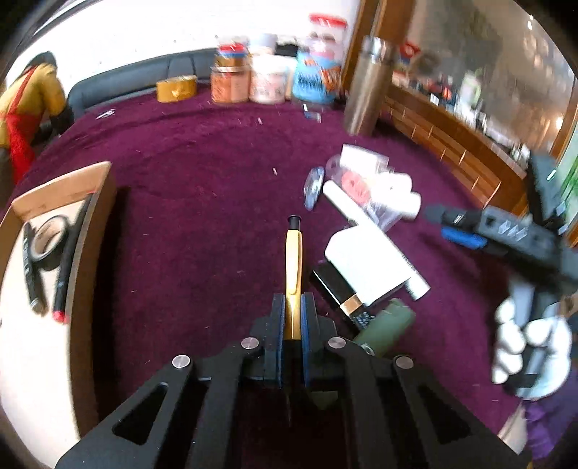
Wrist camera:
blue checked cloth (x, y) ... no blue checked cloth visible
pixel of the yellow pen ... column 293, row 260
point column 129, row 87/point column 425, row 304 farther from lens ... point column 129, row 87
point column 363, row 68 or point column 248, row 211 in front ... point column 248, row 211
